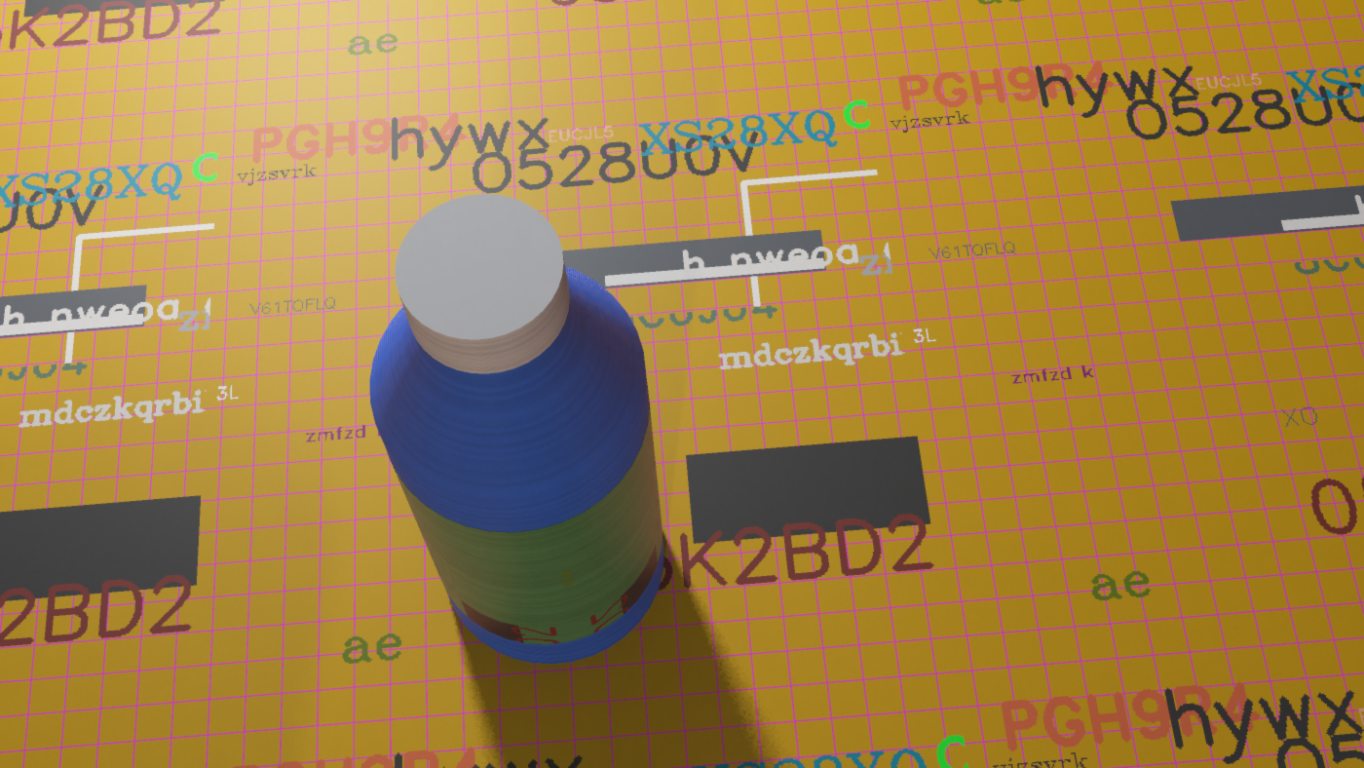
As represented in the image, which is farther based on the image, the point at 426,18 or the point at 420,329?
the point at 426,18

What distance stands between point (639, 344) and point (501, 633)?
95 mm

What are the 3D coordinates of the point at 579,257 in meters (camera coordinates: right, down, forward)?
(-0.028, -0.034, 0.480)

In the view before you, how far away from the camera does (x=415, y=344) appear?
0.329 m

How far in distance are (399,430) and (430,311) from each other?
39 mm

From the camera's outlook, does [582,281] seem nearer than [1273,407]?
Yes

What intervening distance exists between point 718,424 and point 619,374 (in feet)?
0.382

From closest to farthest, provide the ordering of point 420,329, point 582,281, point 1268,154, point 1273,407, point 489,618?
point 420,329
point 582,281
point 489,618
point 1273,407
point 1268,154

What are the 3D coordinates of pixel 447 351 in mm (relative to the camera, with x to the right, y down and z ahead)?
(-42, -6, 314)

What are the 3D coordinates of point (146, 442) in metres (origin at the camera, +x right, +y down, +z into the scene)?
(-0.139, 0.015, 0.459)

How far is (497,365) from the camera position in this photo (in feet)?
1.039

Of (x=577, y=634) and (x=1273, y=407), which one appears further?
(x=1273, y=407)

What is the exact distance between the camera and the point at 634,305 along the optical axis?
1.552 ft

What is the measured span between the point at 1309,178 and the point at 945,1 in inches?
4.51

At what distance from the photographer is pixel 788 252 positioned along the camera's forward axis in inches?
18.87

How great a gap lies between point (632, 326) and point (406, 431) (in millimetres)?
50

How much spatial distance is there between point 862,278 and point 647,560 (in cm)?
11.1

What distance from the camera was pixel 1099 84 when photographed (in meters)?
0.501

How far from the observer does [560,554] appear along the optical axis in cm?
36.8

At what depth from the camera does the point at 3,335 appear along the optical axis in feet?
1.557

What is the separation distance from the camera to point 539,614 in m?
0.397

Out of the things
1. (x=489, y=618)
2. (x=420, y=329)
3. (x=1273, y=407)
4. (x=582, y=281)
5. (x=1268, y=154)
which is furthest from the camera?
(x=1268, y=154)

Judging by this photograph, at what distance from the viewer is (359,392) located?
464 millimetres
